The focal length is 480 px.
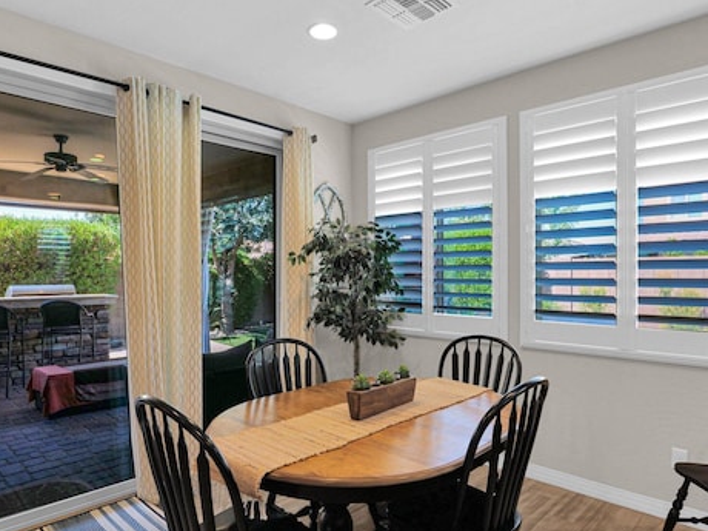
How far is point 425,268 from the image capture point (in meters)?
3.83

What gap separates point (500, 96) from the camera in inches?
134

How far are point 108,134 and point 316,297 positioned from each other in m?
1.76

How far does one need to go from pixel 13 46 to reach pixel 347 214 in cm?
261

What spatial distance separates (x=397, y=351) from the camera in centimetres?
396

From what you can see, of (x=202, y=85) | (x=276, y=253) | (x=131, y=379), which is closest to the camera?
(x=131, y=379)

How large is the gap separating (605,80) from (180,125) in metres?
2.57

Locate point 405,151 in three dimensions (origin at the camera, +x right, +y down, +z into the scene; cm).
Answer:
(41, -92, 396)

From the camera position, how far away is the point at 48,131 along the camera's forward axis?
2684mm

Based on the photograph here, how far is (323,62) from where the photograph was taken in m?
3.09

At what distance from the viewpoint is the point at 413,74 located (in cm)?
331

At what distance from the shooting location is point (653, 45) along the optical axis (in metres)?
2.78

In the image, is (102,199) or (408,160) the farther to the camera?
(408,160)

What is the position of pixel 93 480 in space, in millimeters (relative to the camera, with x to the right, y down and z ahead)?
(-1554, 1283, 2786)

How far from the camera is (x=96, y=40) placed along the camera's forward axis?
2.72m

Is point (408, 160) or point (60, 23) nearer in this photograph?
point (60, 23)

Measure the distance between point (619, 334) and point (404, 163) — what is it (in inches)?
79.3

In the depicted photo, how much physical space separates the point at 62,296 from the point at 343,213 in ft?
7.52

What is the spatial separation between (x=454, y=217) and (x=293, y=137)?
1.36 meters

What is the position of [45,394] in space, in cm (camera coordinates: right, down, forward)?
(-176, 74, 267)

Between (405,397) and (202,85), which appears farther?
(202,85)

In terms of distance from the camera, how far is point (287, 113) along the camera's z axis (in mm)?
3794

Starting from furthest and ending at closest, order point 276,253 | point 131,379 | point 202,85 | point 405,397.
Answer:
point 276,253
point 202,85
point 131,379
point 405,397
